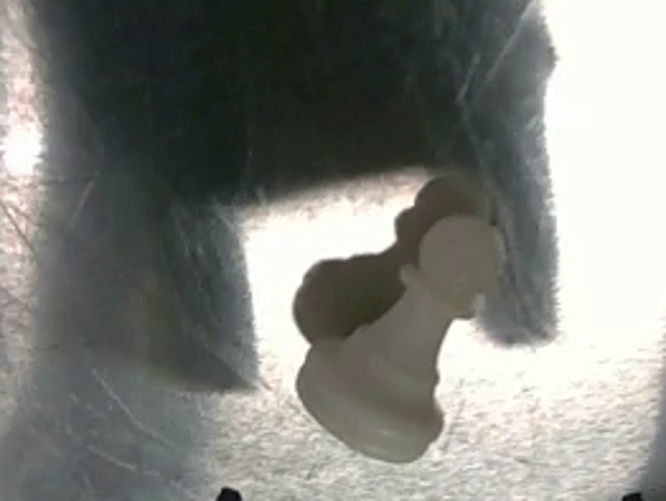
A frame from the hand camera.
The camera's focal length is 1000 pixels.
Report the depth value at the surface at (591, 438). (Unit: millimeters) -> Approximately 119 mm
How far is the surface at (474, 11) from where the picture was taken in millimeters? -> Approximately 89 mm
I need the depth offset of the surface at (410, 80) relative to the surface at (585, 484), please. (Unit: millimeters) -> Approximately -30 mm
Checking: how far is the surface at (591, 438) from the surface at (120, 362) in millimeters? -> Approximately 55 mm
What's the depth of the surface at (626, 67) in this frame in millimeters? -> Approximately 93 mm
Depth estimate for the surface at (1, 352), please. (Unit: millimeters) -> Approximately 107 mm
